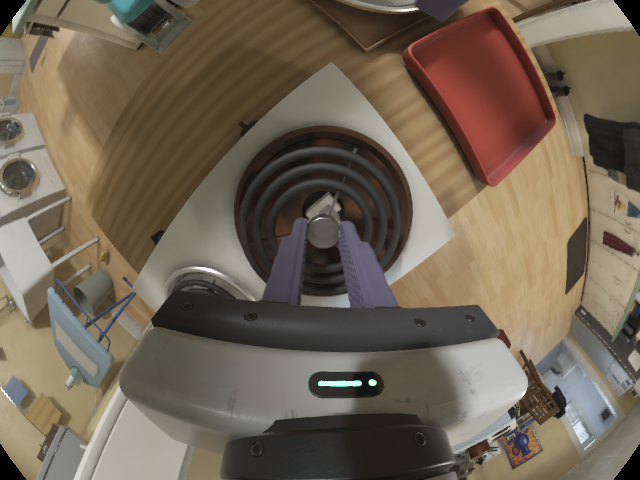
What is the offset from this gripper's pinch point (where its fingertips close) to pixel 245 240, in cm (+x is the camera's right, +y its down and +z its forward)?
(-7.2, 0.8, -0.4)

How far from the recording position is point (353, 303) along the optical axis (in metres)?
0.121

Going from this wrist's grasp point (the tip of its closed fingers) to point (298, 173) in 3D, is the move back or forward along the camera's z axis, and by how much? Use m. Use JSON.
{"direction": "back", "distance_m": 0.027}

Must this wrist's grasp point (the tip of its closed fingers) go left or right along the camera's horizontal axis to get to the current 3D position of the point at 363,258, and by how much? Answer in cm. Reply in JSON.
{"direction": "right", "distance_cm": 2.3}

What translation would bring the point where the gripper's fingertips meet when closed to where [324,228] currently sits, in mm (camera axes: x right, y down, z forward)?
(1, -3, -7)

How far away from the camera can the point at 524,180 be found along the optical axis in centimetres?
109.8

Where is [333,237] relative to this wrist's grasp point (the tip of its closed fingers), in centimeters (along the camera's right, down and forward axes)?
(0.9, 0.5, -0.4)

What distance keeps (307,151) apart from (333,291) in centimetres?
13.6

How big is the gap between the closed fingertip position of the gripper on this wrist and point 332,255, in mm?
74

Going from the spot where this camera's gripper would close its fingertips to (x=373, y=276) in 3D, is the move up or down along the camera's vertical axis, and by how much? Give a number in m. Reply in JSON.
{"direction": "down", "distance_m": 0.027}

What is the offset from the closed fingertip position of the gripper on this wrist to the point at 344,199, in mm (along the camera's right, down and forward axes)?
(25, -39, 48)

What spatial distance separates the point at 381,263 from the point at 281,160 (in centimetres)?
13.2

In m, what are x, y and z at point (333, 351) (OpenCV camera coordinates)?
(0.004, 0.033, 0.062)

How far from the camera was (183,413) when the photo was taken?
0.036 meters

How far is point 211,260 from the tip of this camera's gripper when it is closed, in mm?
147

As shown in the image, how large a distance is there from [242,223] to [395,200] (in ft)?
0.450

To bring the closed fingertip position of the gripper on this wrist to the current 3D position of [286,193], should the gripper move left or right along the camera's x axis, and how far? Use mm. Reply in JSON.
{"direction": "left", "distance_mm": 31}

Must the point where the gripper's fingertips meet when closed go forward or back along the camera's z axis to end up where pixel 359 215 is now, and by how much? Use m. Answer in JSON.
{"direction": "forward", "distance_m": 0.056}

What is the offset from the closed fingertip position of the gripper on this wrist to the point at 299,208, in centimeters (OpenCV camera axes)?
(-2.7, -2.9, 5.2)

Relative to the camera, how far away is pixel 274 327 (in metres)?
0.067
